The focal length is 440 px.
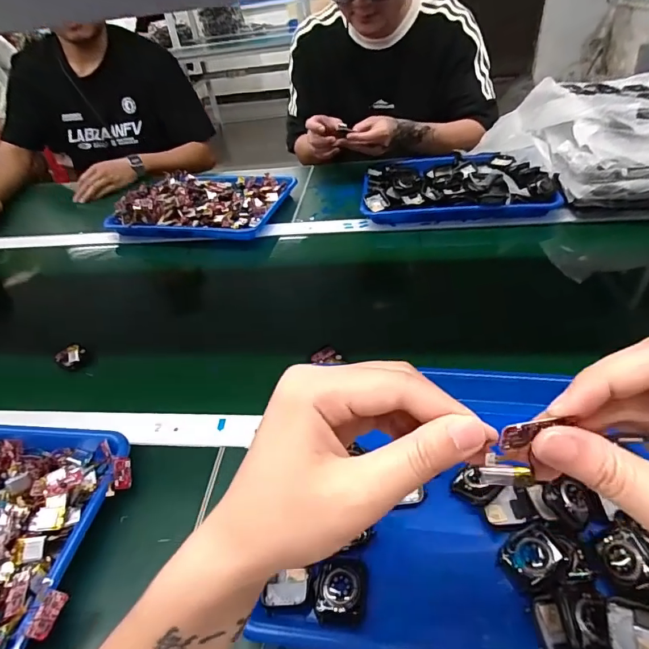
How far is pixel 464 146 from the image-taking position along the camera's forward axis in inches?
35.56

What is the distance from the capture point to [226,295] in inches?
35.27

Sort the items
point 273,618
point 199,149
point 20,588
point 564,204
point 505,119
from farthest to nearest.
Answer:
point 199,149 → point 505,119 → point 564,204 → point 20,588 → point 273,618

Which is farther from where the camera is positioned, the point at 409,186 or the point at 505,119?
the point at 505,119

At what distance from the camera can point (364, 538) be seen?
338 mm

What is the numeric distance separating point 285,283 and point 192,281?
213mm

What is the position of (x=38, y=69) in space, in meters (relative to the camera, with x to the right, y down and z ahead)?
(-0.710, -0.634, 1.087)

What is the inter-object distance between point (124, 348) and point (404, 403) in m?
0.604

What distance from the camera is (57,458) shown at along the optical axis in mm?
438

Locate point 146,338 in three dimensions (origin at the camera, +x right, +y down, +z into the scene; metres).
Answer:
(-0.293, 0.024, 0.724)

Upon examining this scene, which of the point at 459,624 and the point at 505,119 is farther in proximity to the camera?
the point at 505,119

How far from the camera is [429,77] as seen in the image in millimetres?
995

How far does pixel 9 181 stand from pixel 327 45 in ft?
2.870

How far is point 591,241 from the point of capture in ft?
2.416

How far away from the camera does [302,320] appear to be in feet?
3.283

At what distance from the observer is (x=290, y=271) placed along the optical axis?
974 mm

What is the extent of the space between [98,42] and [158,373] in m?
0.970

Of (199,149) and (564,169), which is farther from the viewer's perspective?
(199,149)

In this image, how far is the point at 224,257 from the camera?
2.964 ft

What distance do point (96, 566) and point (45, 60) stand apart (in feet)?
3.880

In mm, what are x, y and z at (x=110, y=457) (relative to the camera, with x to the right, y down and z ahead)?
(-205, 128, 420)

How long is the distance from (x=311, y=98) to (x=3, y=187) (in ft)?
2.656

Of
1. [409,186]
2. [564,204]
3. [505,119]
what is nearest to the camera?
[564,204]
